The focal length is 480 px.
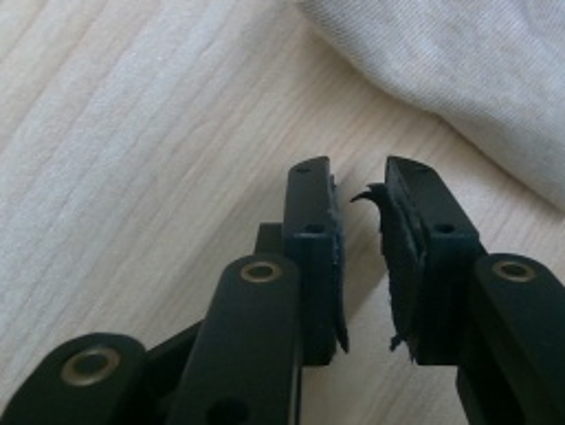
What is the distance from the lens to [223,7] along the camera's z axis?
11.6cm

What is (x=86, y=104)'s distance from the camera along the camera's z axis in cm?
11.2

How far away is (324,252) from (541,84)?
0.221ft

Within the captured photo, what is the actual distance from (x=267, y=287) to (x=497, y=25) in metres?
0.08

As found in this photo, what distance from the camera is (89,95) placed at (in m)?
0.11

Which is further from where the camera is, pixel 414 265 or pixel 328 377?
pixel 328 377

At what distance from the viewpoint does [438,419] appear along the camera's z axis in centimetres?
10.7

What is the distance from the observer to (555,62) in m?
0.10

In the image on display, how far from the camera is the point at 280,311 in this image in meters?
0.07

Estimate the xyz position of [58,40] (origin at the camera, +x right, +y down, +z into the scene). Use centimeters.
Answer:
(-5.2, -4.0, 11.4)

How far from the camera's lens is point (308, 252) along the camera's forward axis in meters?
0.08

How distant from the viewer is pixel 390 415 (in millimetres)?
107

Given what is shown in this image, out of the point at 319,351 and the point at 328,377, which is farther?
the point at 328,377

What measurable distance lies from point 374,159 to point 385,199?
23 mm

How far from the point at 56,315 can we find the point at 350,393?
6.7cm

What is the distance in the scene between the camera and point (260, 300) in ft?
0.22

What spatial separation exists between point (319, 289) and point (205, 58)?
6.7 cm

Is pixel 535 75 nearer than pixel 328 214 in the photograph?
No

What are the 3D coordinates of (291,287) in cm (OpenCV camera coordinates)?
(0.1, 1.1, 7.0)

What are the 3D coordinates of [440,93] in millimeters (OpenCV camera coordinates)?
(35, -27, 103)
